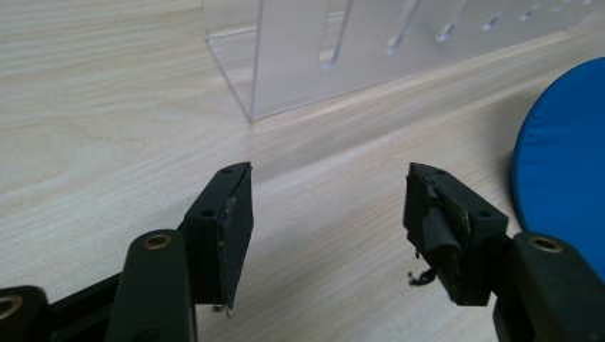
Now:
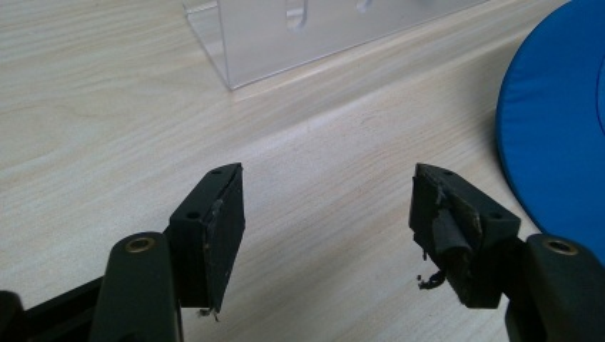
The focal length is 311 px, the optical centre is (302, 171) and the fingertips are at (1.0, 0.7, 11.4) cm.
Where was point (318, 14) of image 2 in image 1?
[348, 55]
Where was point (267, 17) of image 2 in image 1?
[301, 55]
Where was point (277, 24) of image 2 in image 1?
[307, 61]
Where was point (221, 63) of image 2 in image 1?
[244, 91]
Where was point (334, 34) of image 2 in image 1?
[358, 74]
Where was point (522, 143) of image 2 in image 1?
[538, 185]
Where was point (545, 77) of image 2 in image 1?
[562, 130]
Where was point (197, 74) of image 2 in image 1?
[217, 102]
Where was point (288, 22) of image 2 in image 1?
[320, 60]
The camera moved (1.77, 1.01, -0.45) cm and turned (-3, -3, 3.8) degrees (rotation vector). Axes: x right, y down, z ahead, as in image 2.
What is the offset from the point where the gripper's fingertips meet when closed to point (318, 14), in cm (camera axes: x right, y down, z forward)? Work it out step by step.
In image 1: (348, 55)
Lens distortion: small
Corrected for the turn = (348, 55) rotated by (3, 3, -3.8) degrees = (357, 32)
Parallax in x = 357 - 318 = 39 px
Pixels from centre = 357 - 302 = 55 px
Depth = (focal length · move right - pixels from centre · move ahead) / parallax = (311 · 1.77 - 55 · (-0.45)) / 39 = (550.47 - (-24.75)) / 39 = 575.22 / 39 = 14.7 cm
Right of the camera = (x - centre x) · depth / focal length = (318 - 302) · 14.7 / 311 = 0.8 cm
Down from the camera = (y - centre y) · depth / focal length = (14 - 171) · 14.7 / 311 = -7.4 cm
Offset = (right, down, depth) - fingertips = (0.8, -7.4, 14.7) - (1.0, 0.7, 11.4) = (-0.2, -8.1, 3.3) cm
Would closing now pinch that exact spot? no
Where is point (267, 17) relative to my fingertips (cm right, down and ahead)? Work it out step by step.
In image 1: (301, 55)
Lens distortion: small
Corrected for the turn = (301, 55) rotated by (3, 3, -3.8) degrees = (309, 36)
Parallax in x = 309 - 267 = 42 px
Pixels from centre = 309 - 302 = 7 px
Depth = (focal length · move right - pixels from centre · move ahead) / parallax = (311 · 1.77 - 7 · (-0.45)) / 42 = (550.47 - (-3.15)) / 42 = 553.62 / 42 = 13.2 cm
Right of the camera = (x - centre x) · depth / focal length = (267 - 302) · 13.2 / 311 = -1.5 cm
Down from the camera = (y - centre y) · depth / focal length = (17 - 171) · 13.2 / 311 = -6.5 cm
Offset = (right, down, depth) - fingertips = (-1.5, -6.5, 13.2) - (1.0, 0.7, 11.4) = (-2.5, -7.2, 1.8) cm
Would closing now pinch that exact spot? no
